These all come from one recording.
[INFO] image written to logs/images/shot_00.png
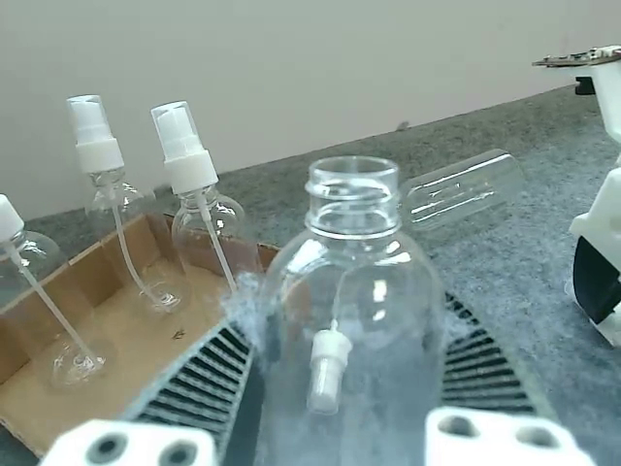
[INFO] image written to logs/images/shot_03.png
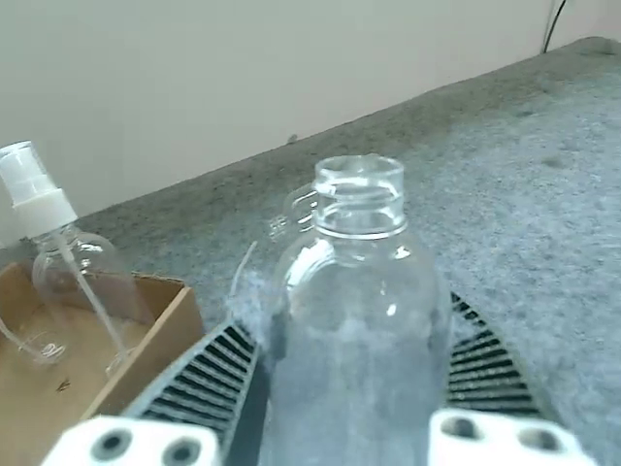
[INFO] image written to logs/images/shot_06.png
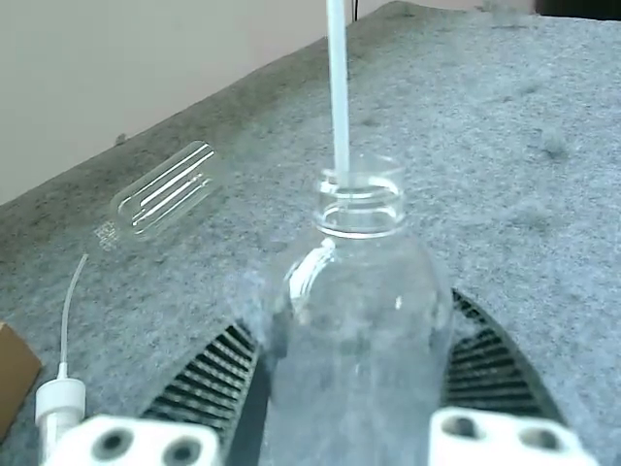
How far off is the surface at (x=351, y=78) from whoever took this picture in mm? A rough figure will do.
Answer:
513 millimeters
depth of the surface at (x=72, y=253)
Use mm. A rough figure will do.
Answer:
351 millimeters
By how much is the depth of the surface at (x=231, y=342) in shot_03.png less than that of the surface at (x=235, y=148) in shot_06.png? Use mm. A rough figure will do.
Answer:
330 millimeters
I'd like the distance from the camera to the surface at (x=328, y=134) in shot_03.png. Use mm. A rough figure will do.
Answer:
519 millimeters
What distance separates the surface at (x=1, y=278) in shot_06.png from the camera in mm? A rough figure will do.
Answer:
344 millimeters
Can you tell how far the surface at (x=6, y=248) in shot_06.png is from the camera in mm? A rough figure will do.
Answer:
376 millimeters
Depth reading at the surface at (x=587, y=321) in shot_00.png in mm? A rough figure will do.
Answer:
243 millimeters
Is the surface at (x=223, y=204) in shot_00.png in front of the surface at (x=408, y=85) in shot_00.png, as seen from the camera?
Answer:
Yep
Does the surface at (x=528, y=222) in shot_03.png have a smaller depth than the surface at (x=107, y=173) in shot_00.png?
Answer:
Nope
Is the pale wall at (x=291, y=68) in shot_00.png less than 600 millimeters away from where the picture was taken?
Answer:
Yep
